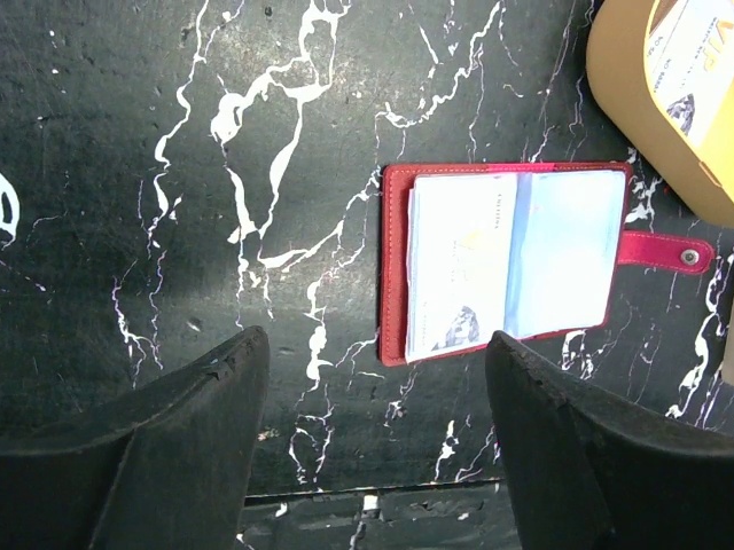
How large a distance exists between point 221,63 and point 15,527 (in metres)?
0.185

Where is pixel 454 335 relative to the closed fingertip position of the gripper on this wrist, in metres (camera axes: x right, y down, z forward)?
(0.045, 0.013, 0.117)

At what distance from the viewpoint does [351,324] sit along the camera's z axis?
25.3 cm

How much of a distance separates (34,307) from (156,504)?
0.520ft

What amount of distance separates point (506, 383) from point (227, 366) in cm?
6.7

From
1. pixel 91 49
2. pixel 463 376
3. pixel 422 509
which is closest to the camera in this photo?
pixel 91 49

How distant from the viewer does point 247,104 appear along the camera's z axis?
0.206 meters

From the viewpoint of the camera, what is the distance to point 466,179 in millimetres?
244

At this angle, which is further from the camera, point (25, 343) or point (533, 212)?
point (533, 212)

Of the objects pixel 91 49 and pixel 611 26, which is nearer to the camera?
pixel 91 49

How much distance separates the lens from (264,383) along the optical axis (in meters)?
0.145

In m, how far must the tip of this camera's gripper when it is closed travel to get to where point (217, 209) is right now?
0.104

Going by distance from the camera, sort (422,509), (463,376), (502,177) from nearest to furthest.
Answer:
(502,177) → (463,376) → (422,509)

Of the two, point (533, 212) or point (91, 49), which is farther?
point (533, 212)

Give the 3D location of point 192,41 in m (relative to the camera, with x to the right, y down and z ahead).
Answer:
(-0.067, -0.090, 0.193)

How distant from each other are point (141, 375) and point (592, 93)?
0.269 metres

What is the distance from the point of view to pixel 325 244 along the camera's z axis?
23.5 cm

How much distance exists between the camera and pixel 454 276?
25.6 cm

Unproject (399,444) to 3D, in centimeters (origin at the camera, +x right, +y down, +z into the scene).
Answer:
(1.9, 9.8, 28.6)

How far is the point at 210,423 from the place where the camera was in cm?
10.0

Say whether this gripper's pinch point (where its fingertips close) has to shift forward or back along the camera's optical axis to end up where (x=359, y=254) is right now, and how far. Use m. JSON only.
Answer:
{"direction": "forward", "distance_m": 0.094}

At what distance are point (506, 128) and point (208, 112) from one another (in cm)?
14.6

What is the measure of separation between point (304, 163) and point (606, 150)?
17.8 centimetres

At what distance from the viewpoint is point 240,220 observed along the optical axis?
0.716 ft

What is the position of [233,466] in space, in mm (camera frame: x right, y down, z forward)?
(-30, 44, 113)

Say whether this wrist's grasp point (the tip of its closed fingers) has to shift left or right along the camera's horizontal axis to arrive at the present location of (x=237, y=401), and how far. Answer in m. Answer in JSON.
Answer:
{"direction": "left", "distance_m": 0.033}

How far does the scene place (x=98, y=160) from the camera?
0.631 feet
